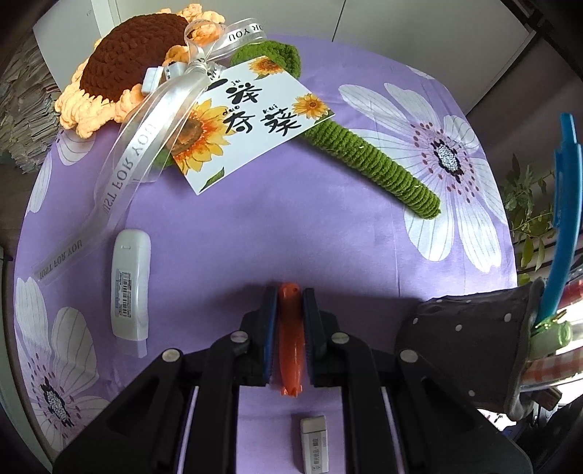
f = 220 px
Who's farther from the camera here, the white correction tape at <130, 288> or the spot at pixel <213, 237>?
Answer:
The spot at pixel <213, 237> is farther.
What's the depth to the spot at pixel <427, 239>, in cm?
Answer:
It's about 15.9 centimetres away.
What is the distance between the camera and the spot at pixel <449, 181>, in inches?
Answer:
Estimated at 7.2 inches.
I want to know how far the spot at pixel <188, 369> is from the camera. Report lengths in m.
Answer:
It's about 0.065 metres away.
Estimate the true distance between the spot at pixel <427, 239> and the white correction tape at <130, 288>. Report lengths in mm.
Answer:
Around 212 millimetres, point to point.
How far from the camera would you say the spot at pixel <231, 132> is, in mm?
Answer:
Somewhere near 126 millimetres.
